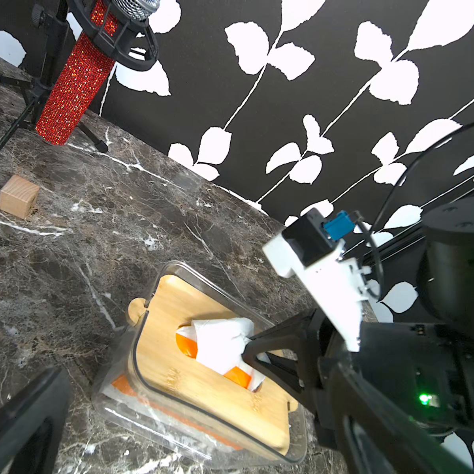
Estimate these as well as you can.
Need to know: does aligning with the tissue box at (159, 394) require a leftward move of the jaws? yes
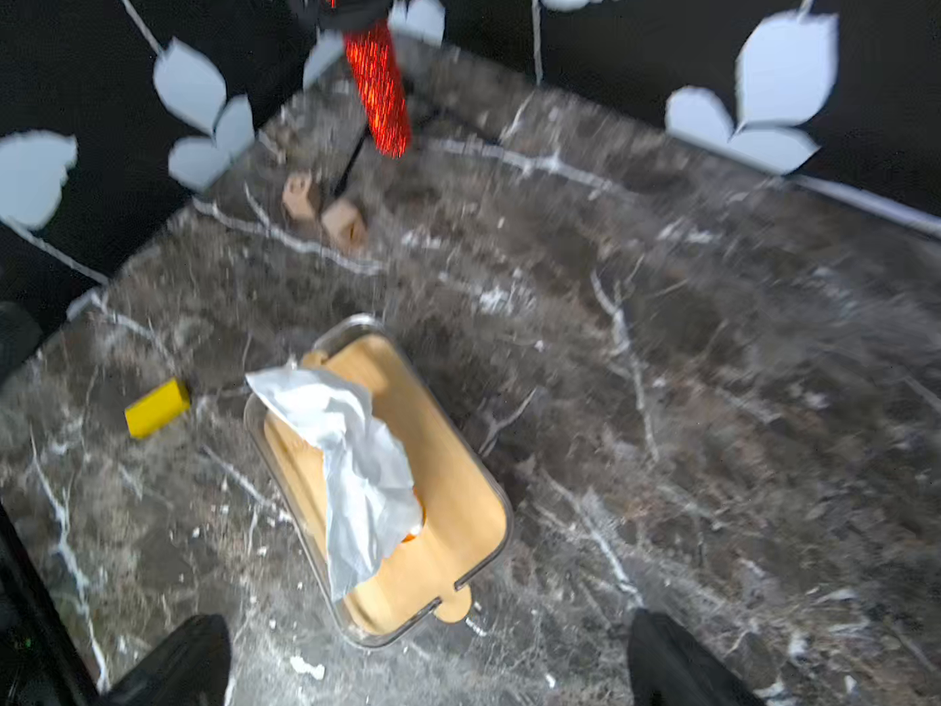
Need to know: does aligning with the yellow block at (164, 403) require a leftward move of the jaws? yes
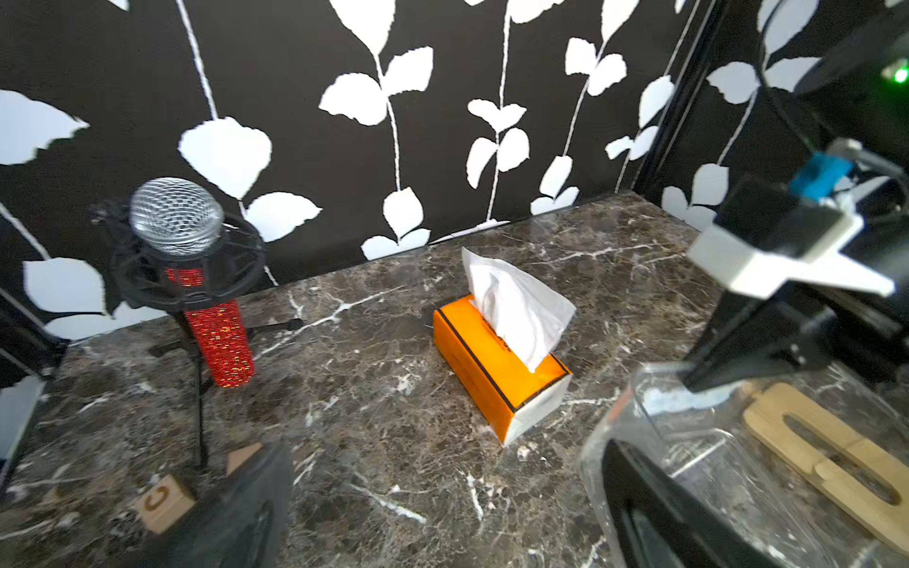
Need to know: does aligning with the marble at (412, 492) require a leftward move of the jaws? yes
